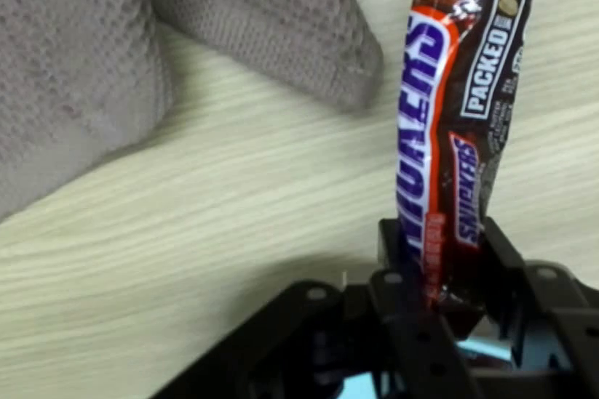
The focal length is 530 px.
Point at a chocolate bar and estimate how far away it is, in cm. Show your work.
Position in the image: (461, 85)
Edges: (397, 106), (509, 126)
Span in pixels = sqrt((509 - 397)^2 + (126 - 106)^2) = 114 px
Real span: about 3.0 cm
Distance from the camera = focal length * real span / span in pixels = 530 * 3.0 / 114 = 13.9 cm
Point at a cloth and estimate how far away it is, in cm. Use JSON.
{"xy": [16, 99], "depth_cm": 22.3}
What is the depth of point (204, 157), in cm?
22.9
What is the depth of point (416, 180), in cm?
14.1
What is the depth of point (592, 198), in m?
0.227
